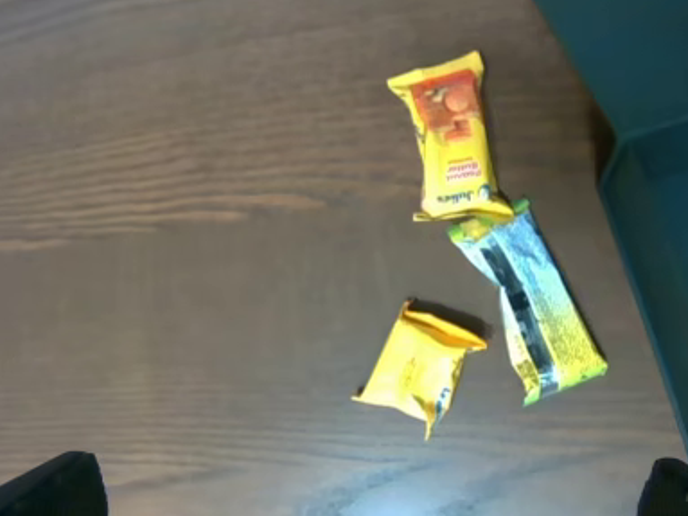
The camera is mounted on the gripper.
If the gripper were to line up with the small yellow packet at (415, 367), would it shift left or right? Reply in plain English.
The small yellow packet at (415, 367) is positioned to the gripper's right.
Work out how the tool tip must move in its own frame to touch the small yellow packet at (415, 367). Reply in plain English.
The TCP reaches the small yellow packet at (415, 367) after a tool-frame translation of 3.0 cm right, 13.8 cm down and 23.2 cm forward.
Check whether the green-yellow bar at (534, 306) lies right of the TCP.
Yep.
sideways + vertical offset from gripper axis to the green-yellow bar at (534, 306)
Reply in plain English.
In the tool frame, pointing the fingers straight at the green-yellow bar at (534, 306) calls for a shift of 10.1 cm right and 9.9 cm down.
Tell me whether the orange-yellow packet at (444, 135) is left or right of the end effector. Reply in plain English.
The lateral correction needed for the orange-yellow packet at (444, 135) is to the right.
